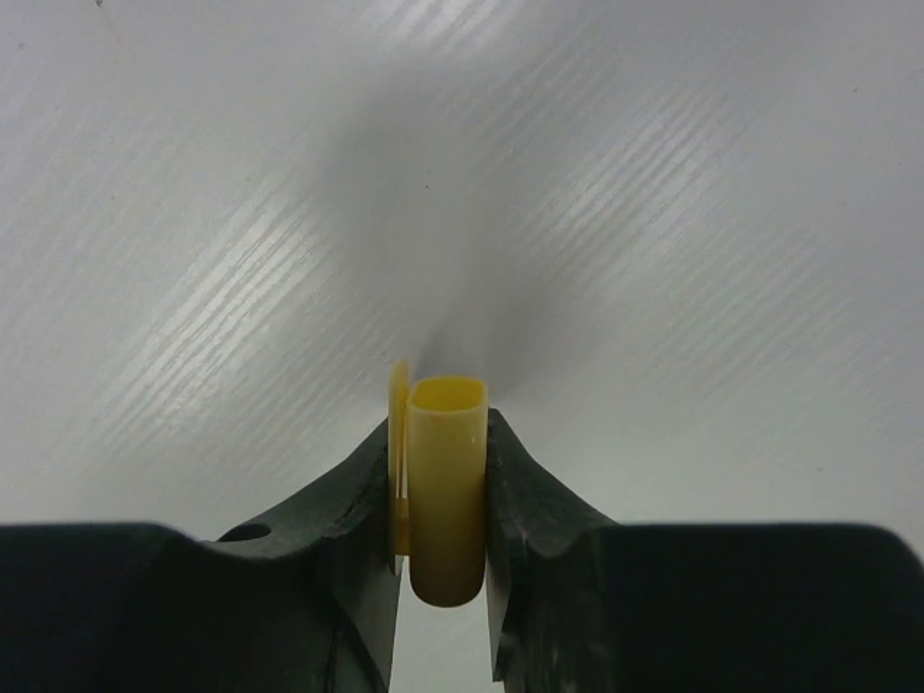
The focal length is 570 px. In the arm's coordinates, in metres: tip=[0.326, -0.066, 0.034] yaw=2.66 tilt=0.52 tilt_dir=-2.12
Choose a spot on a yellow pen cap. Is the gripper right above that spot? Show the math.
Yellow pen cap: pixel (448, 491)
Going straight down, the gripper lands at: (444, 424)
Error right in the picture ≈ 0.001 m
Error up in the picture ≈ 0.009 m, after correcting for the viewing angle (in raw pixels, the point is below the landing spot)
Picture right, in the arm's axes = (cos(yaw), sin(yaw)) = (cos(2.66), sin(2.66)) = (-0.886, 0.463)
Picture up, in the arm's axes = (-sin(yaw), cos(yaw)) = (-0.463, -0.886)
Move = error right × picture right + error up × picture up = 0.001 × (-0.886, 0.463) + 0.009 × (-0.463, -0.886) = (-0.005, -0.008) m
Goal = tip + move = (0.326, -0.066) + (-0.005, -0.008) = (0.321, -0.074) m
Length of the move = √((-0.005)² + (-0.008)²) = 0.009 m
Lined up (within 0.02 m)? 0.009 < 0.02, so yes
